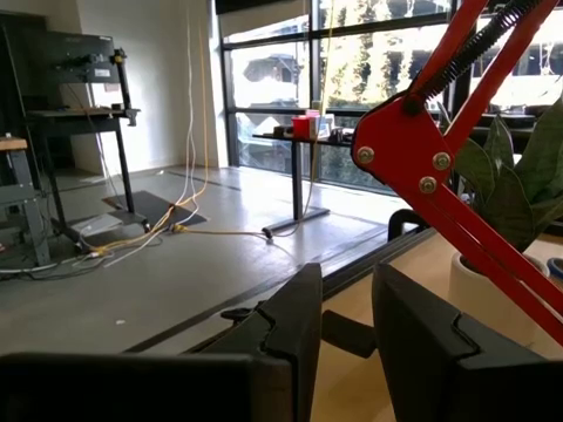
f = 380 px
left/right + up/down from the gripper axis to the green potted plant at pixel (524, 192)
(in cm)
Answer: In the tool frame, pointing the fingers straight at the green potted plant at pixel (524, 192) calls for a shift of 19.4 cm to the right and 4.9 cm down.
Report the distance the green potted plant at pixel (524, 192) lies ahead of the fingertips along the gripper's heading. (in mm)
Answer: The green potted plant at pixel (524, 192) is 255 mm ahead.
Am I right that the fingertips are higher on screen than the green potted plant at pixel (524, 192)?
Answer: No.
